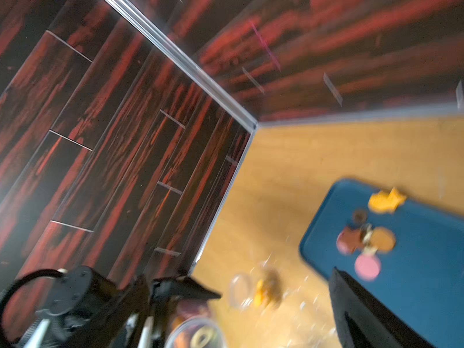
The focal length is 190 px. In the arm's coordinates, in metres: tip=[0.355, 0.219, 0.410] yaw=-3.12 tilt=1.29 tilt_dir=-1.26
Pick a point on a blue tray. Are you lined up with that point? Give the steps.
Blue tray: pixel (443, 282)
Spot straight below the gripper: (411, 332)
Gap right in the image ≈ 0.071 m
Gap up in the image ≈ 0.057 m
Image right, in the arm's axes = (cos(yaw), sin(yaw)) = (cos(-3.12), sin(-3.12)) = (-1.000, -0.022)
Image up, in the arm's axes = (-sin(yaw), cos(yaw)) = (0.022, -1.000)
Move = gap right × image right + gap up × image up = 0.071 × (-1.000, -0.022) + 0.057 × (0.022, -1.000) = (-0.070, -0.059) m
New position = tip + move = (0.355, 0.219) + (-0.070, -0.059) = (0.285, 0.160) m
Distance to move = √((-0.070)² + (-0.059)²) = 0.092 m
Lined up (within 0.02 m)? 0.092 ≥ 0.02, so no
